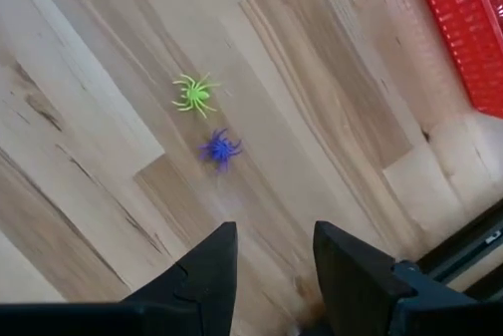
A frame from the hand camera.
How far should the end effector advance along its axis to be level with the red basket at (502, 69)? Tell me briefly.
13.0 centimetres from the fingertips.
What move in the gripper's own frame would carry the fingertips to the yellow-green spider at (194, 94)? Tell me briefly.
5.1 centimetres left, 3.1 centimetres up and 14.8 centimetres forward, gripper frame.
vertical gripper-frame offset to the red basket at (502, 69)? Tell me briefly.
Shift 5.0 centimetres up to line up.
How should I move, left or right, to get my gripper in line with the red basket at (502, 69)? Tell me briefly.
Right, as far as I can tell.
